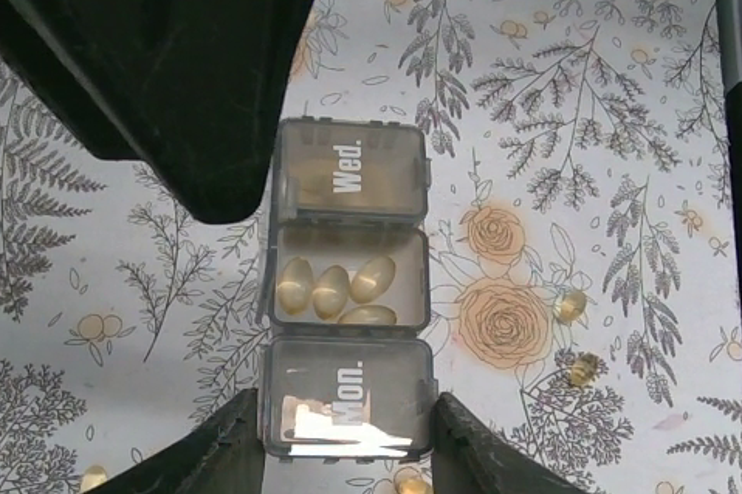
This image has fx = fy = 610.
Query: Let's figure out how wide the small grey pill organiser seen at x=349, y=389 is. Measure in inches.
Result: roughly 1.5 in
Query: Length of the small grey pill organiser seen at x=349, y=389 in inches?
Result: roughly 3.3 in
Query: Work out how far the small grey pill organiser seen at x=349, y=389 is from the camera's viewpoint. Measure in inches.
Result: roughly 5.3 in
